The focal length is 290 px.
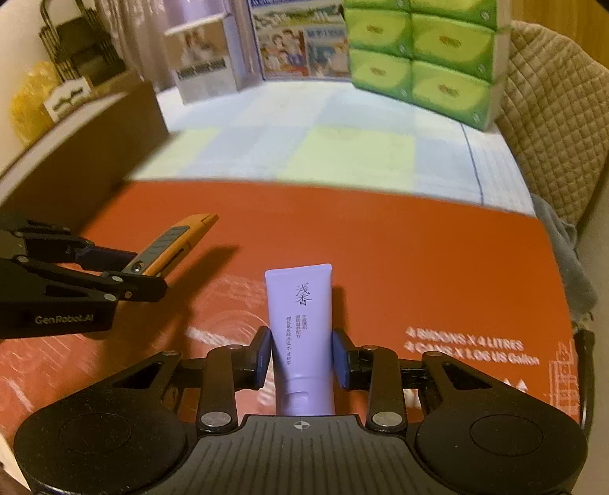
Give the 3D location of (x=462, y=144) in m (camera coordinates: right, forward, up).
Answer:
(0.214, 0.338, 0.142)

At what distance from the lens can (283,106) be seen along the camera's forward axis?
471mm

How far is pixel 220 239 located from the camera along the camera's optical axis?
0.890ft

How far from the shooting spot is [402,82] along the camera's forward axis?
411 millimetres

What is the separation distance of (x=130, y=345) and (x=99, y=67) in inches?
81.60

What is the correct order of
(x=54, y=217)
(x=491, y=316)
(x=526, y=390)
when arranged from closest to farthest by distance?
(x=526, y=390) < (x=491, y=316) < (x=54, y=217)

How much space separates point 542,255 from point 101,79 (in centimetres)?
223.4

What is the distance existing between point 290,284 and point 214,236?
0.463 ft

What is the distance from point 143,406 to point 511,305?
9.47 inches

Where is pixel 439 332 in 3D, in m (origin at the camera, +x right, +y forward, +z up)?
(0.095, 0.183, -0.058)

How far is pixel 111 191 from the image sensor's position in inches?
14.58

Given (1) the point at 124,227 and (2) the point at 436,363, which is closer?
(2) the point at 436,363

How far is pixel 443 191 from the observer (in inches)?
10.96

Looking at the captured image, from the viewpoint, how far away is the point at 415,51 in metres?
0.351

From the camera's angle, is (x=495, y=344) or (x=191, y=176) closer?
(x=495, y=344)

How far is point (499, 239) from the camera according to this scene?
0.752 feet

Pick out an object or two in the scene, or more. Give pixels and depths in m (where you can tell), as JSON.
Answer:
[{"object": "quilted cushion", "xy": [556, 112]}, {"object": "brown box", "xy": [79, 151], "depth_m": 0.295}, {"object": "lilac tube", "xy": [302, 327], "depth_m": 0.142}, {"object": "printed carton", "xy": [298, 45], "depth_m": 0.500}]

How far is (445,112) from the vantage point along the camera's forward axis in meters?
0.385
